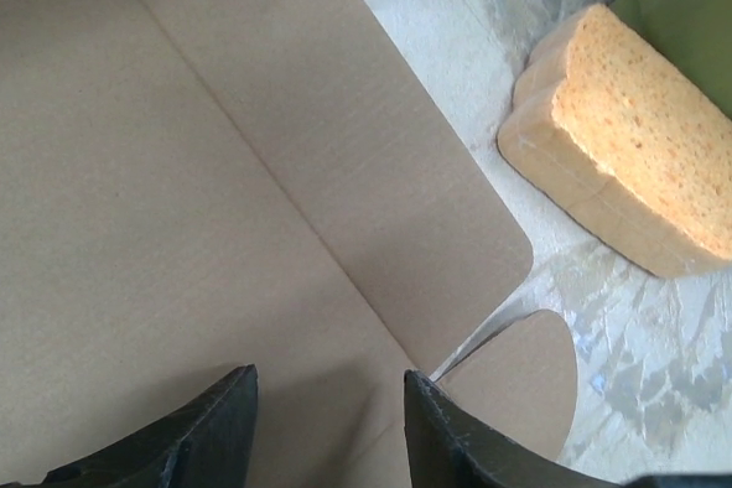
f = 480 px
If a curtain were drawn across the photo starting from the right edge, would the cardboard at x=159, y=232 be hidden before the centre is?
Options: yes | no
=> no
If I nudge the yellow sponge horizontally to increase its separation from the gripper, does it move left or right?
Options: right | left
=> right
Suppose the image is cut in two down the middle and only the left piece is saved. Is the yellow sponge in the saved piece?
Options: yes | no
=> no
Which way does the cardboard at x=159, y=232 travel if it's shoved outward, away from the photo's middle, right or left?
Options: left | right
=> left
